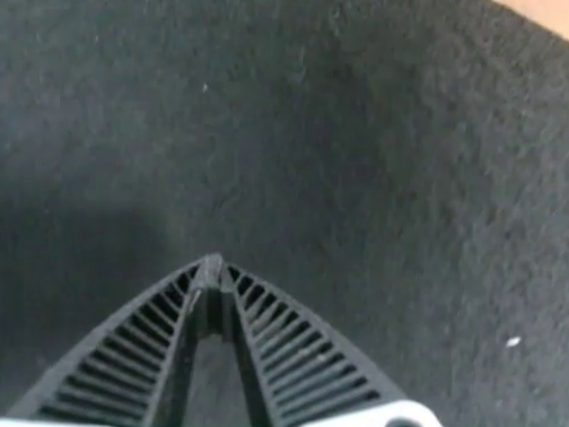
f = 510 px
Q: Point <440, 54> vs point <155, 245>, which is nearer the lens? Answer in a sentence.
A: Of point <440, 54> and point <155, 245>, the lower depth value goes to point <155, 245>.
Q: What's the camera's distance to point <97, 171>? Answer in a sentence.
A: The scene depth at point <97, 171> is 15.3 cm.
Q: what depth is point <27, 16> at
Answer in a sentence.
A: From the look of it, point <27, 16> is 15.8 cm from the camera.
Q: Check whether the distance from the camera to point <124, 2> is below 10 cm. Write 1 for yes and 0 for no.
A: 0
